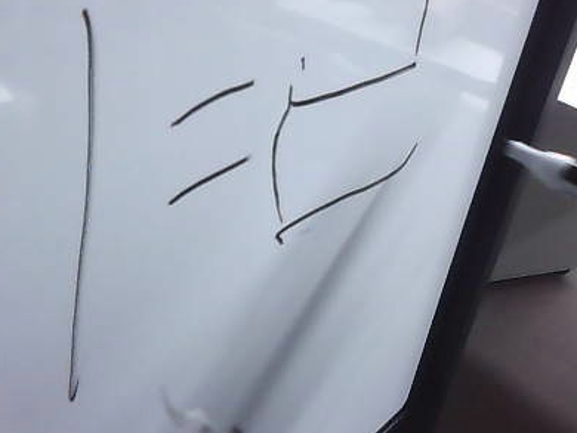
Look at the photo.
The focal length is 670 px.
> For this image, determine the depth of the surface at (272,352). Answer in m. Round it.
0.31 metres
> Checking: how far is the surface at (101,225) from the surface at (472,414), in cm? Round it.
134 centimetres
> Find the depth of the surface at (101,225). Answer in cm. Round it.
19 centimetres
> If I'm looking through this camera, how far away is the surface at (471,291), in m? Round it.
0.46 metres
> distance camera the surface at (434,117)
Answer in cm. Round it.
32 centimetres
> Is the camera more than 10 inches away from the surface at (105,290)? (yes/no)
no
